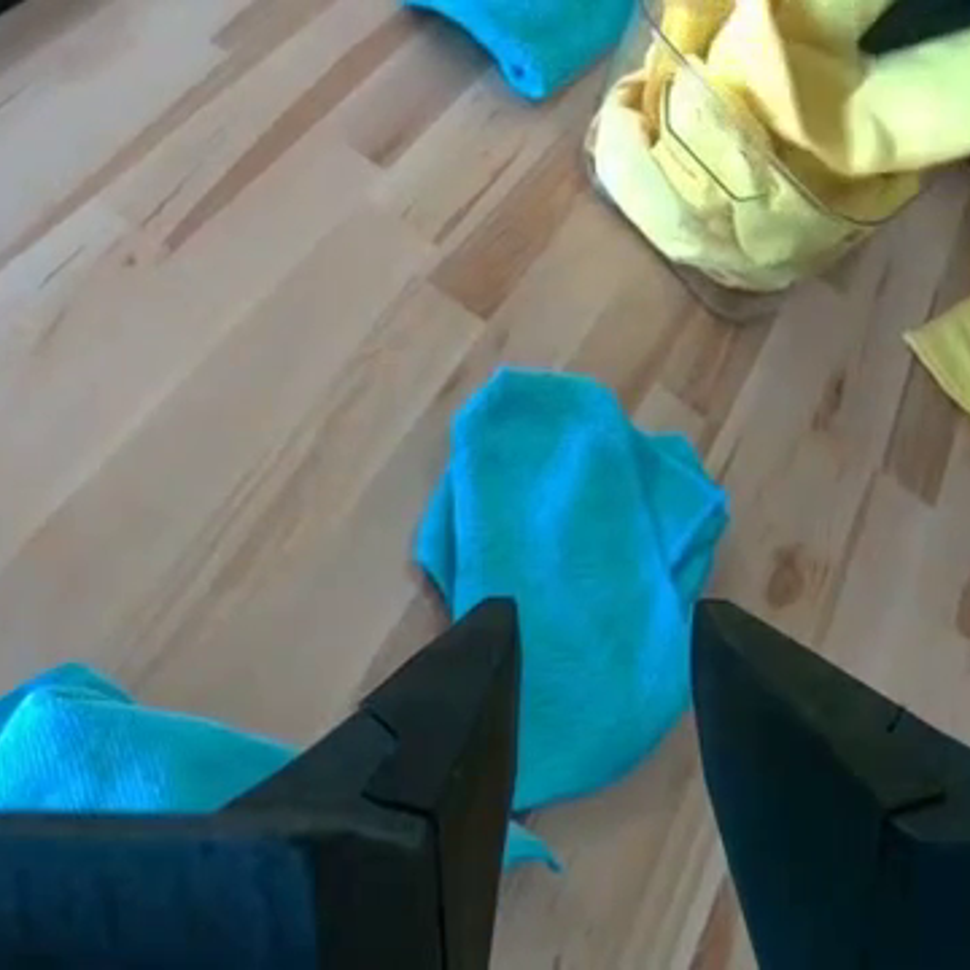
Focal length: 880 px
To reach the teal towel @ (66, 750), the hand has to go left.
Straight-line range from the fingertips to the cloth @ (575, 515): 27.8 centimeters.
The approach depth from the fingertips to the teal towel @ (66, 750) is about 11.8 centimeters.
